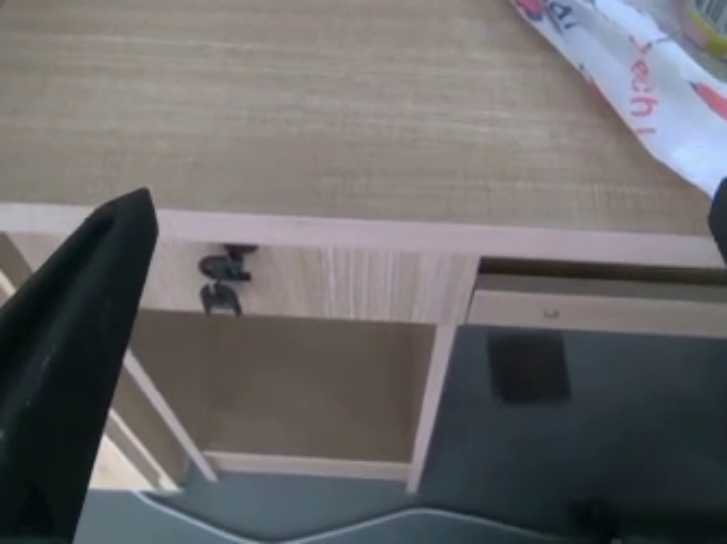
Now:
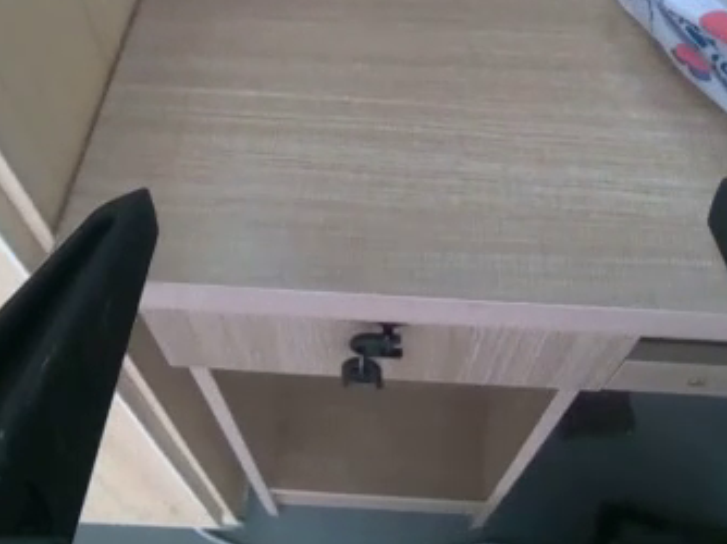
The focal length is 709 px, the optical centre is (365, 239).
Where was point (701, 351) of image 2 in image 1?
[550, 280]
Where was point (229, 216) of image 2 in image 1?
[84, 146]
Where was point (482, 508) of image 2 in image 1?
[410, 470]
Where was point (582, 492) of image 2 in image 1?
[516, 457]
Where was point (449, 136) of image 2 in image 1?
[298, 75]
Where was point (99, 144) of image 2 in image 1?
out of view
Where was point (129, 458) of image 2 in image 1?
hidden
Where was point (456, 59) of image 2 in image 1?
[315, 8]
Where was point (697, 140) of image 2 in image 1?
[532, 77]
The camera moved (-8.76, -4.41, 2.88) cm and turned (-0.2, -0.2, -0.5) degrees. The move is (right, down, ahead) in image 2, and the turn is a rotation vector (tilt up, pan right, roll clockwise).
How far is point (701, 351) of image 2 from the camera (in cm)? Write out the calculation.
In image 1: (550, 280)
Lens distortion: small
With the camera's turn undone = (550, 280) rotated by (0.2, 0.2, 0.5) degrees = (552, 279)
Disparity in x = 552 − 701 = -149 px
Pixels from centre = 552 − 365 = 187 px
Depth = (focal length × move right − pixels from centre × move ahead) / disparity = (709 × (-8.76) − 187 × 2.88) / (-149) = (-6210.84 − 538.56) / (-149) = -6749.4 / (-149) = 45.3 cm
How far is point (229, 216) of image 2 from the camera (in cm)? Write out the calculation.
In image 1: (84, 146)
Lens distortion: small
With the camera's turn undone = (84, 146) rotated by (0.2, 0.2, 0.5) degrees = (88, 141)
Disparity in x = 88 − 229 = -141 px
Pixels from centre = 88 − 365 = -277 px
Depth = (focal length × move right − pixels from centre × move ahead) / disparity = (709 × (-8.76) − (-277) × 2.88) / (-141) = (-6210.84 − (-797.76)) / (-141) = -5413.08 / (-141) = 38.4 cm
